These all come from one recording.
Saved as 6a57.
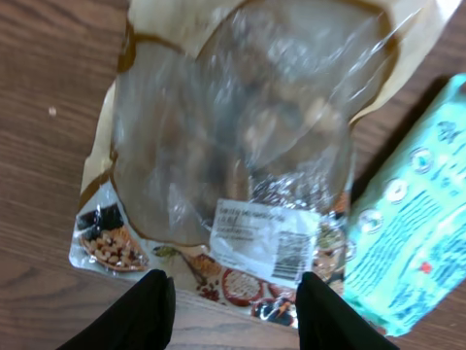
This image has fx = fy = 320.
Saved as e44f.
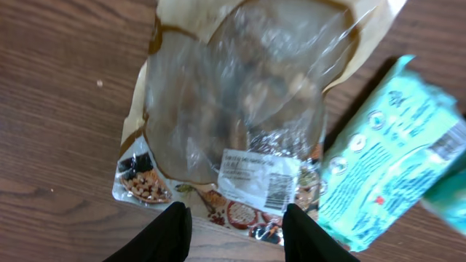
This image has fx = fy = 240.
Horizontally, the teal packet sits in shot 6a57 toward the right.
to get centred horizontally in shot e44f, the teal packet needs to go left.
